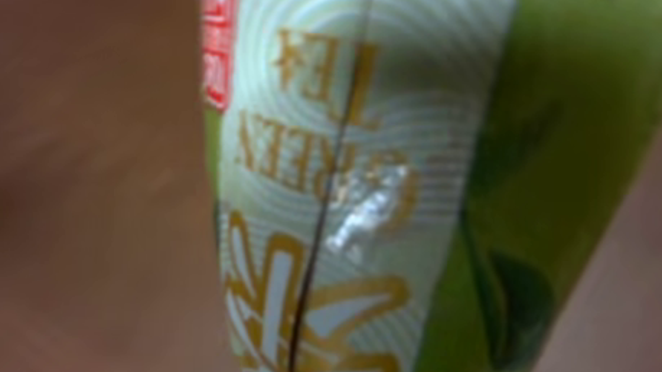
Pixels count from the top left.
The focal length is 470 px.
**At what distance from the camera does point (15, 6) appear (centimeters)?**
It's 41.9 cm away.

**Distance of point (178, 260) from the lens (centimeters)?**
Looks like 32.1 cm.

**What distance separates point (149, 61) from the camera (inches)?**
It's 14.9 in away.

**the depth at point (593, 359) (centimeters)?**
Its depth is about 26.3 cm.

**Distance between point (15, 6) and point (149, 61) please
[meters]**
That's roughly 0.148 m.

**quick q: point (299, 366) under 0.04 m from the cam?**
no

